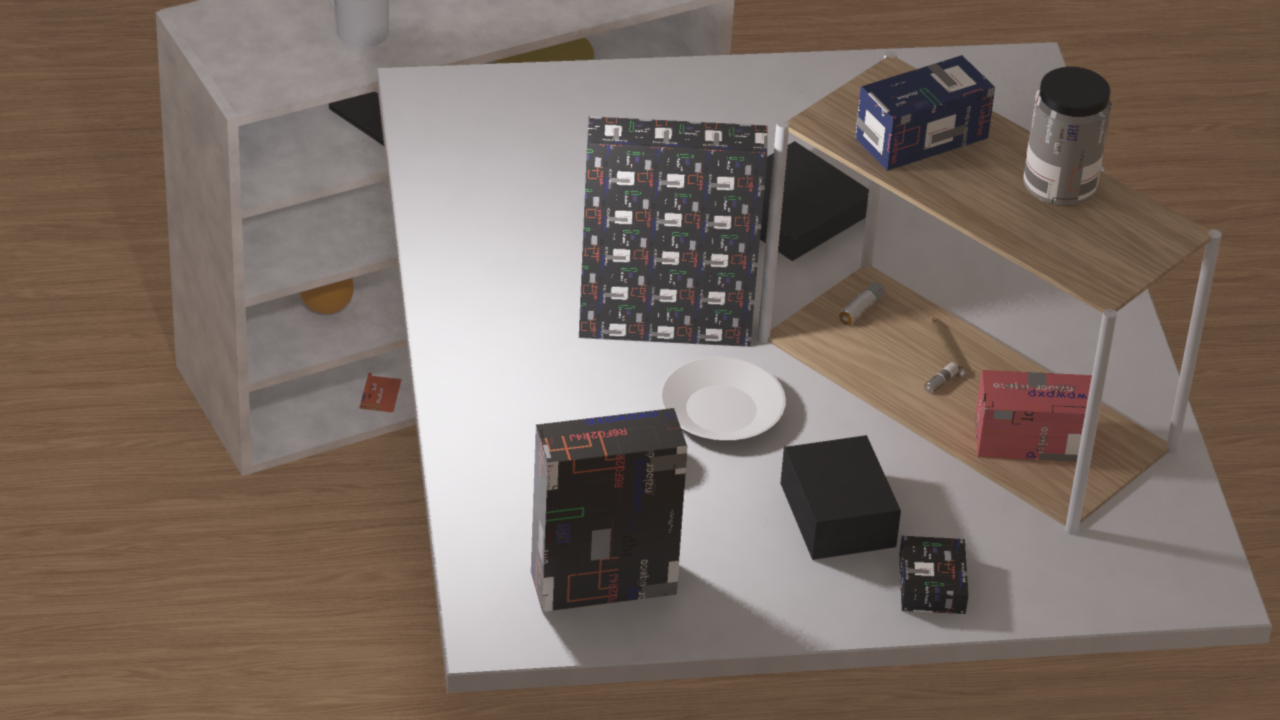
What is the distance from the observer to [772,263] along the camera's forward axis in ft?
13.10

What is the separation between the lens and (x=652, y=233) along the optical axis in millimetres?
3956

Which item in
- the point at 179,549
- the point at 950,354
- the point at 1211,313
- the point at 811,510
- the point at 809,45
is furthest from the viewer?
the point at 809,45

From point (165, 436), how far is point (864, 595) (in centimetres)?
182.1

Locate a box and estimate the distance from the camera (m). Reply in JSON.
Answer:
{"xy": [924, 112], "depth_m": 3.782}

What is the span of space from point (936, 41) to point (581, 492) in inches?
107.06

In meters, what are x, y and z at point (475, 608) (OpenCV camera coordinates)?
(-0.178, 0.269, 3.719)

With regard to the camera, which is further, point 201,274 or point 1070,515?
point 201,274

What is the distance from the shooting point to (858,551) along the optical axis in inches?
149.90

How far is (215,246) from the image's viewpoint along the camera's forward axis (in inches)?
197.55

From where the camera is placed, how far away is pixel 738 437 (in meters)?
3.91

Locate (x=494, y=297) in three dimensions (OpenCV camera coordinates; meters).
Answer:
(-0.174, -0.075, 4.114)

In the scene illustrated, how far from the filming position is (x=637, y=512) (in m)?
3.65

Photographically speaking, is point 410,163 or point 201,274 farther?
point 201,274

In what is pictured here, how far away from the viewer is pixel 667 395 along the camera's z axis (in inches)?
156.22

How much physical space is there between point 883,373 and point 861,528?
30.2 centimetres

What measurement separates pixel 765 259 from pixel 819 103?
8.12 inches

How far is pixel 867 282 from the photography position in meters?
4.16
